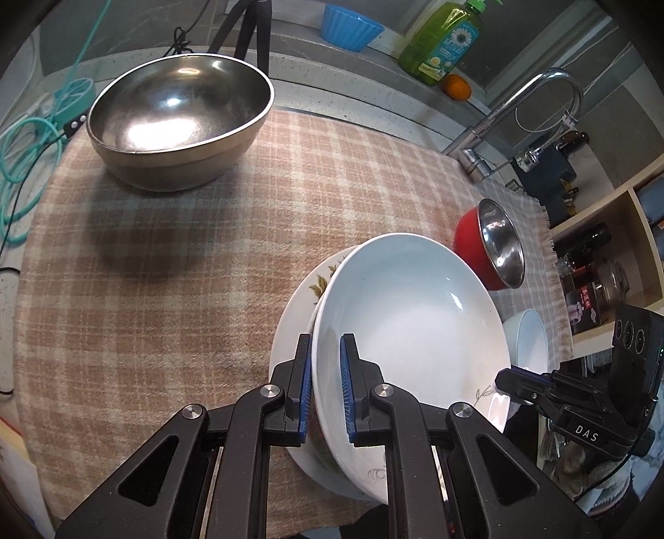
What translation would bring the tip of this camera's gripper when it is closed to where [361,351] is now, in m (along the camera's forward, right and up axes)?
(0.016, 0.020, -0.011)

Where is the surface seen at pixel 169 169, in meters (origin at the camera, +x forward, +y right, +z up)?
(0.119, -0.093, 0.062)

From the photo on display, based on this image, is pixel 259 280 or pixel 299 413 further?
pixel 259 280

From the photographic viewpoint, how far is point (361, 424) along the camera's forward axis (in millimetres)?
70

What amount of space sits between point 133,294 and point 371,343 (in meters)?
0.164

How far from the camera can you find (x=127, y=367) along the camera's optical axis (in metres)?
0.120

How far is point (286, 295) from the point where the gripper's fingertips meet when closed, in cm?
6.1

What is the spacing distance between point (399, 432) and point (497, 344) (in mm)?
165

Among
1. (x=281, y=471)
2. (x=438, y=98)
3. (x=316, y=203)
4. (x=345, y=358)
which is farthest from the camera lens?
(x=438, y=98)

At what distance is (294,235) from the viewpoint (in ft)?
0.656

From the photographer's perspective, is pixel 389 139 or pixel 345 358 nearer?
pixel 345 358

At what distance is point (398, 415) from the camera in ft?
0.226

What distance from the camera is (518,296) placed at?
1.097 feet

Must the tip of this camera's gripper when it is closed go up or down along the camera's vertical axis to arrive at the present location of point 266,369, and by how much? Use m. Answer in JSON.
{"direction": "down", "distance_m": 0.027}

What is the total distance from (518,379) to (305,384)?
0.172 m

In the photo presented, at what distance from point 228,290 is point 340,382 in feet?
0.310

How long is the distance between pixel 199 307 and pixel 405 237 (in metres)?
0.144

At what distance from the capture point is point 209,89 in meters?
0.162

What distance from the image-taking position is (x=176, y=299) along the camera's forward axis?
150mm

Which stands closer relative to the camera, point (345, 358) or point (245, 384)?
point (345, 358)

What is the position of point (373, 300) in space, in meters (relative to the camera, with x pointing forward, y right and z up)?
(0.158, 0.029, -0.016)

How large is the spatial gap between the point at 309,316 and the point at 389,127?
0.404 m

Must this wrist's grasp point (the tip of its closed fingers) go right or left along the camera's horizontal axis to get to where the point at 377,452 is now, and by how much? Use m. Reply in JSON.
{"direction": "right", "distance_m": 0.029}

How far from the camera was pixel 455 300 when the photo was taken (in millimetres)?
186

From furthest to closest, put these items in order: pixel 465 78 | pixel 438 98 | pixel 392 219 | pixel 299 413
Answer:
pixel 465 78
pixel 438 98
pixel 392 219
pixel 299 413

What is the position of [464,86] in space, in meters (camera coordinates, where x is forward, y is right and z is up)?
(0.389, 0.304, 0.421)

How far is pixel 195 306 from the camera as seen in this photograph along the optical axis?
15.3cm
